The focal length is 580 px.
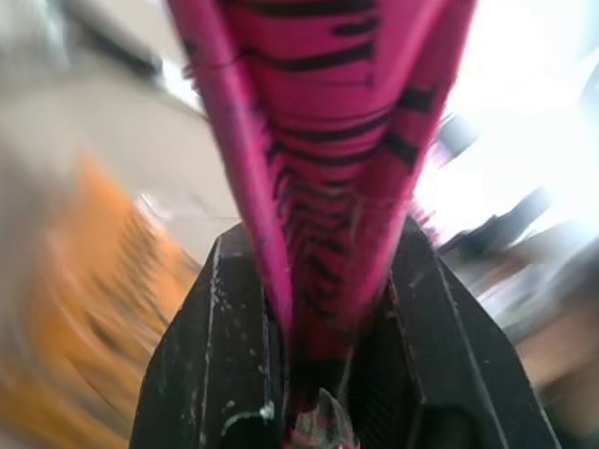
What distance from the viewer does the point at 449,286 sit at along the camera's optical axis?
0.07 metres

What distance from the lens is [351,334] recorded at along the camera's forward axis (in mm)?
67

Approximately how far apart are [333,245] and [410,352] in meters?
0.01

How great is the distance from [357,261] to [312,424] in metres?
0.03

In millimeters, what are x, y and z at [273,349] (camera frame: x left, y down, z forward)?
(3, 13, 61)

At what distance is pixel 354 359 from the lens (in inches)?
2.77

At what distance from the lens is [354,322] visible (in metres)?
0.07

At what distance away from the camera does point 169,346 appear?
62 mm

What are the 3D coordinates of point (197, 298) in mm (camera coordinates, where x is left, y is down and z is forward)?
(12, 8, 65)

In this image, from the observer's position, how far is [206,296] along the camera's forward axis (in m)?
0.07

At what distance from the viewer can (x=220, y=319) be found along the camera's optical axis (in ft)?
0.20

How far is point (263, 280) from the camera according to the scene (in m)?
0.06

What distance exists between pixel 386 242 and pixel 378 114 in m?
0.01

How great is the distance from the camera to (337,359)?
7.0 centimetres

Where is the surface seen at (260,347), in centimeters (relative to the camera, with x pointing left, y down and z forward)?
(0.4, 1.3, 6.0)
